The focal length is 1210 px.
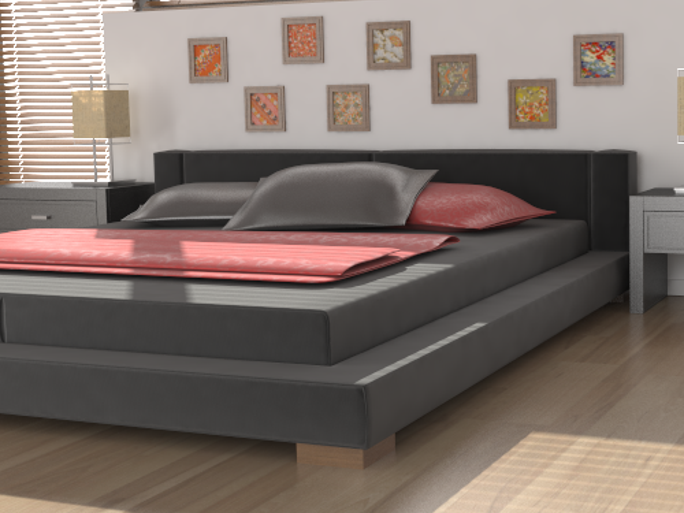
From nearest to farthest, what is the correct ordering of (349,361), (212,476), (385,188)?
1. (212,476)
2. (349,361)
3. (385,188)

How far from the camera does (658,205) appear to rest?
4.19 m

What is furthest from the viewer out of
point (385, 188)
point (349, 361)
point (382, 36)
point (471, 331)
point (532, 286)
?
point (382, 36)

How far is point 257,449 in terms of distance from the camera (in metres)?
2.77

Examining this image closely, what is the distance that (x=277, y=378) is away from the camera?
2.63 m

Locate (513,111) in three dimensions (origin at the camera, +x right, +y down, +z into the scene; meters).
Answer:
(0.69, -0.59, 4.85)

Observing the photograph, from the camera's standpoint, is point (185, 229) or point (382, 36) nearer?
point (185, 229)

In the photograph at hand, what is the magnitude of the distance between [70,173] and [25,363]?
3.54 m

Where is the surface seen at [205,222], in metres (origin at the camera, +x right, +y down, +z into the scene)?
(-0.51, -0.13, 4.67)

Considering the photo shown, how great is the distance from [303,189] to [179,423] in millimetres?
1821

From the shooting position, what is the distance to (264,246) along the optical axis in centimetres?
354

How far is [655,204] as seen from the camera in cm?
419

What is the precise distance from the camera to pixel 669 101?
4.56m

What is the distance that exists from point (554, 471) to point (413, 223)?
1.89 meters

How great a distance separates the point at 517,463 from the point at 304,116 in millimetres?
2973

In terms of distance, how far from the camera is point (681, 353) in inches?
141

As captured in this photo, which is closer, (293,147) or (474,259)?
(474,259)

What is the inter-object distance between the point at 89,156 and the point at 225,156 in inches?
46.7

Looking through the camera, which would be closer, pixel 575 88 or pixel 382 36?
pixel 575 88

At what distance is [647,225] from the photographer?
166 inches

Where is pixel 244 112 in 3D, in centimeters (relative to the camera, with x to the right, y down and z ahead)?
(-43, -64, 544)

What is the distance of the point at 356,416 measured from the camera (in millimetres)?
2539

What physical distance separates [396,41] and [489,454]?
276 centimetres
